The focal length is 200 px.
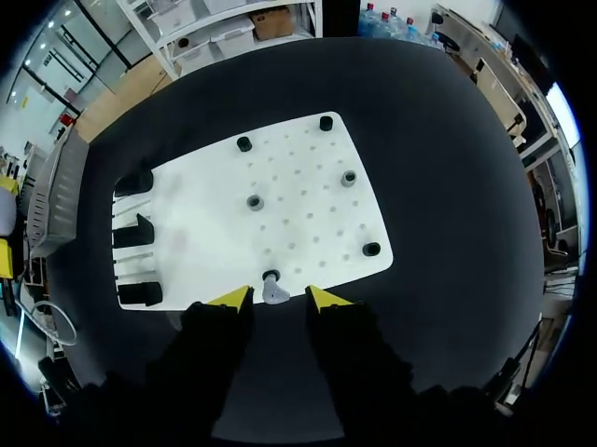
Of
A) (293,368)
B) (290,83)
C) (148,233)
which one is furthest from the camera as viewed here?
(290,83)

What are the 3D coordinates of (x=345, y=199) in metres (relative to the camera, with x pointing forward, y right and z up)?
(0.157, 0.049, 0.014)

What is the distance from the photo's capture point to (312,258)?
0.150m

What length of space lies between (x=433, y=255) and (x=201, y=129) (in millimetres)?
278

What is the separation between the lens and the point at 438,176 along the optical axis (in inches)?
6.21

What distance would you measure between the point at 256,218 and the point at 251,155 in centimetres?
6.0

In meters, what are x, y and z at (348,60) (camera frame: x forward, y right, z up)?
(0.206, 0.089, 0.227)

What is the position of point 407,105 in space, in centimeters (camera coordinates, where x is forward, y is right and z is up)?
(18.0, 14.9, 13.7)

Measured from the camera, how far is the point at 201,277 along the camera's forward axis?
156 mm

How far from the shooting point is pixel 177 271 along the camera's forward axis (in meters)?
0.159

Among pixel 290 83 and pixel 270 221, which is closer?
pixel 270 221

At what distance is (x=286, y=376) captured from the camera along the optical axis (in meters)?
0.135

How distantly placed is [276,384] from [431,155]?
27.8 cm

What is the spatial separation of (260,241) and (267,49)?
29.7 cm

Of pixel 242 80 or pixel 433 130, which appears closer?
pixel 433 130

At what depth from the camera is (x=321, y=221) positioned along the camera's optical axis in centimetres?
15.5

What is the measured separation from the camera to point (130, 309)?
0.518 ft

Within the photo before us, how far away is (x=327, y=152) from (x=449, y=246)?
151 mm

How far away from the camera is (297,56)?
0.217 metres

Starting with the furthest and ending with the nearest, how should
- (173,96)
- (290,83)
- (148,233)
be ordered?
(173,96), (290,83), (148,233)

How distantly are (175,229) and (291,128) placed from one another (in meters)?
0.148

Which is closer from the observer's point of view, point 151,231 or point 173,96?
point 151,231

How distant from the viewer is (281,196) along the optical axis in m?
0.164
